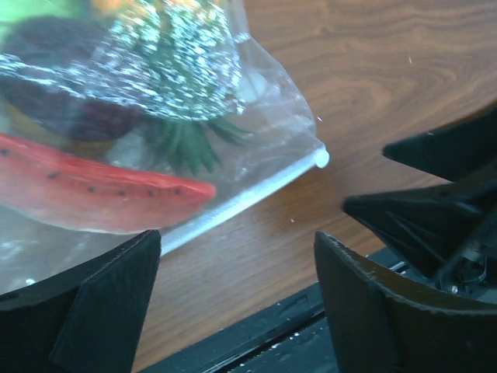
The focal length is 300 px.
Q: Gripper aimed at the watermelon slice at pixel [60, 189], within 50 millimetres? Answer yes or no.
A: No
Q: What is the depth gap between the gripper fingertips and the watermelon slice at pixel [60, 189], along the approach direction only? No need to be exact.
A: 4 centimetres forward.
